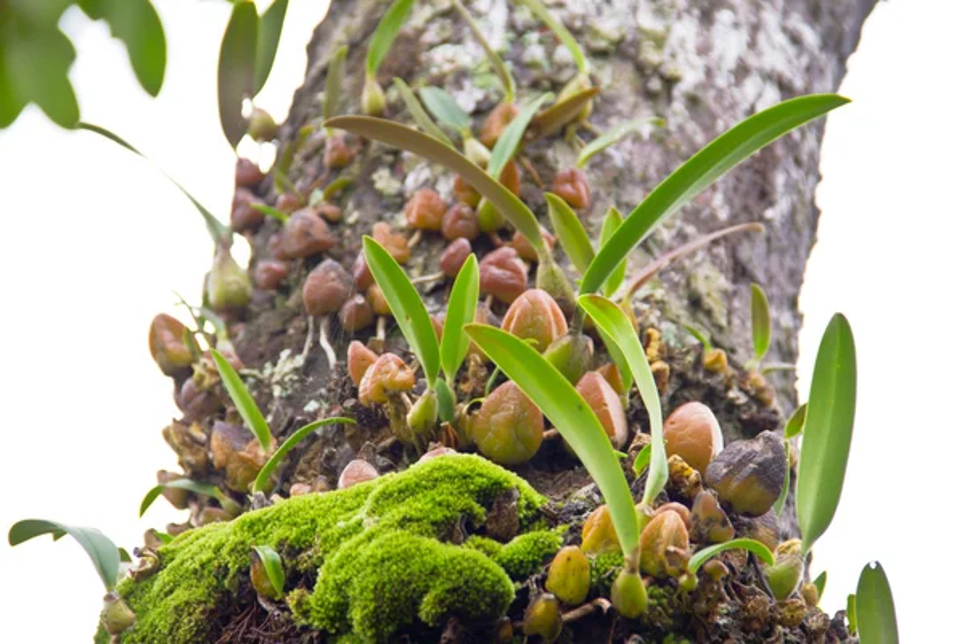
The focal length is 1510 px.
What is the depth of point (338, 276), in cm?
61.3
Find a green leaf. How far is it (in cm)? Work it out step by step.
Location: (703, 174)
Edges: (581, 284), (819, 94)
Size in pixels = √((819 − 581)² + (284 − 94)²) = 305 px
Real size ≈ 10.0 cm
Distance from the camera = focal length × real size / size in pixels = 1510 × 10.0 / 305 = 49.5 cm
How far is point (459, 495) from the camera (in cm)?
46.6
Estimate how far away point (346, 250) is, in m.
0.641
